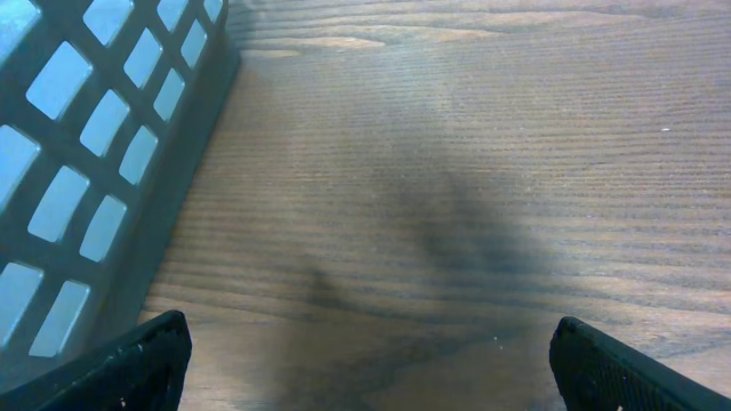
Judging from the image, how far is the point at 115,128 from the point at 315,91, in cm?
12.0 cm
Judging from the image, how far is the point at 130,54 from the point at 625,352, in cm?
19.6 cm
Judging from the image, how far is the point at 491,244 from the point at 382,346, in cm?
6.9 cm
